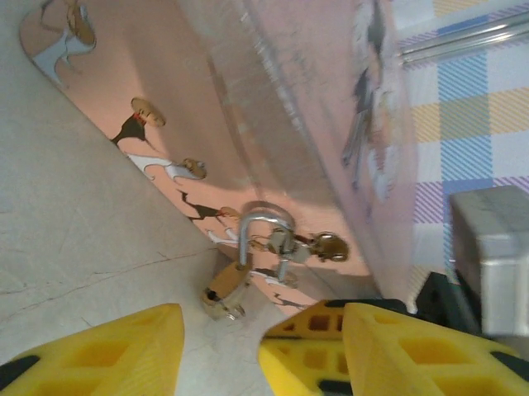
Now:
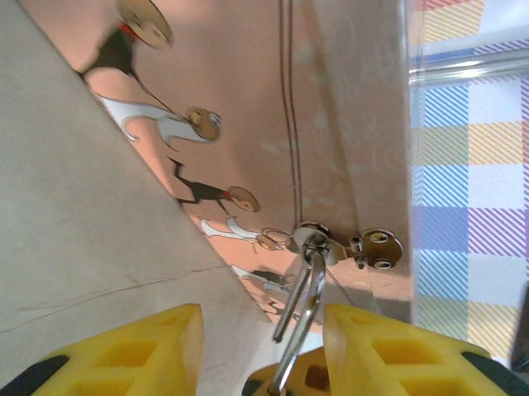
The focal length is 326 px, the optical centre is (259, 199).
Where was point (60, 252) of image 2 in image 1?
[113, 237]
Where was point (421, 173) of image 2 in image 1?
[441, 148]
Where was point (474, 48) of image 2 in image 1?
[488, 14]
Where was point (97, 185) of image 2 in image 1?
[132, 190]
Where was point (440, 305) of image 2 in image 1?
hidden
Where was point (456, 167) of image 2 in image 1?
[478, 138]
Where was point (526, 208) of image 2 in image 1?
out of view
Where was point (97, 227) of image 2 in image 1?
[135, 219]
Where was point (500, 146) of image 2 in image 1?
[524, 112]
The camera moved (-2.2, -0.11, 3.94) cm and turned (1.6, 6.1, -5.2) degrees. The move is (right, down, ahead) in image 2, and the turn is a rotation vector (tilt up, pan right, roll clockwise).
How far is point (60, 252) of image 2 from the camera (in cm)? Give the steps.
Match in image 1: (113, 237)
Lens distortion: small
Corrected for the turn = (113, 237) rotated by (-1.6, -6.1, 5.2) degrees = (65, 233)
Parallax in y = 233 - 252 = -19 px
Pixels from centre = 233 - 199 = 34 px
Depth = (focal length * move down - pixels from centre * move ahead) / parallax = (326 * (-0.11) - 34 * 3.94) / (-19) = (-35.86 - 133.96) / (-19) = -169.82 / (-19) = 8.9 cm
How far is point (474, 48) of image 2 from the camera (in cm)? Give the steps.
Match in image 1: (488, 14)
Lens distortion: small
Corrected for the turn = (488, 14) rotated by (-1.6, -6.1, 5.2) degrees = (451, 56)
Parallax in x = 451 - 474 = -23 px
Pixels from centre = 451 - 259 = 192 px
Depth = (focal length * move right - pixels from centre * move ahead) / parallax = (326 * (-2.2) - 192 * 3.94) / (-23) = (-717.2 - 756.48) / (-23) = -1473.68 / (-23) = 64.1 cm
